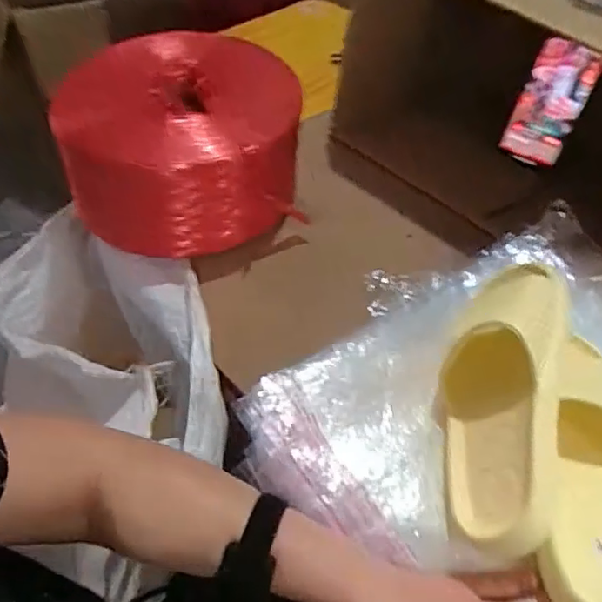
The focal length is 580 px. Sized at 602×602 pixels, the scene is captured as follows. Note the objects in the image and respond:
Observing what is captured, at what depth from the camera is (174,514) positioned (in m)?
0.408

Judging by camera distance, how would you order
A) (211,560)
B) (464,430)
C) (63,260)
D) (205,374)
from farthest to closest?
(63,260), (205,374), (464,430), (211,560)

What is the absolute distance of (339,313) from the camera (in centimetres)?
63.5

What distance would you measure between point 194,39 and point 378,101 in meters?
0.269

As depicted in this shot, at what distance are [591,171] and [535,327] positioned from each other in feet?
1.190

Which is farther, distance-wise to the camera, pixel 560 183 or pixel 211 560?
pixel 560 183

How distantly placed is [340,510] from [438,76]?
0.558 meters

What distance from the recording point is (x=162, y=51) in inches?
26.66

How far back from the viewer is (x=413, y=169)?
2.910 ft

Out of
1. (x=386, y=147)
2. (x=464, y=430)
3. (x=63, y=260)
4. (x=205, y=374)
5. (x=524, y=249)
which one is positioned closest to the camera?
(x=464, y=430)

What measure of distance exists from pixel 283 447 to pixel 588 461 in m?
0.249

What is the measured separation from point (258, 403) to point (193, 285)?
16.7 cm

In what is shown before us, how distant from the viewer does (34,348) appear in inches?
24.28

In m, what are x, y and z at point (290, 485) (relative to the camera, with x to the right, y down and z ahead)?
(-0.008, 0.146, 0.461)

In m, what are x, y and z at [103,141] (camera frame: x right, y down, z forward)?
(-0.195, -0.157, 0.575)

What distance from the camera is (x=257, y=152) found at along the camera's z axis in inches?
22.47

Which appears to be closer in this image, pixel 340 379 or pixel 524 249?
pixel 340 379

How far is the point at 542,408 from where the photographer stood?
0.429 metres

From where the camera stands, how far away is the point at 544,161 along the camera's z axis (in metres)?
0.781

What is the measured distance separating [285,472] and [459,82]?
0.546 meters

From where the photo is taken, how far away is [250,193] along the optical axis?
0.603m

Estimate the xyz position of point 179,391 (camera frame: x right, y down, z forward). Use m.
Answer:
(-0.128, 0.095, 0.617)

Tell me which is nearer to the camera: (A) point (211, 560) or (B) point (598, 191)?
(A) point (211, 560)
